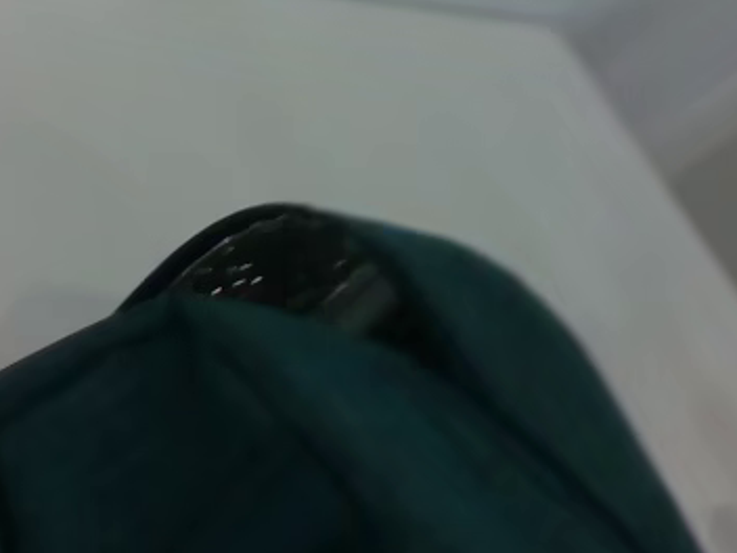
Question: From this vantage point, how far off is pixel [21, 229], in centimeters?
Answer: I'd estimate 43.7cm.

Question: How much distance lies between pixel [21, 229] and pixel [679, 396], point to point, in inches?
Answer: Around 17.2in.

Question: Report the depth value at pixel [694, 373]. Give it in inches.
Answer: It's roughly 30.6in from the lens.

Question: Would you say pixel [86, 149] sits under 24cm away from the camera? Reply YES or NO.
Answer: NO

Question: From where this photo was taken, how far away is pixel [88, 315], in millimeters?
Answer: That's 440mm.

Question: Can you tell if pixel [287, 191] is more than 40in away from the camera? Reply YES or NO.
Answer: NO

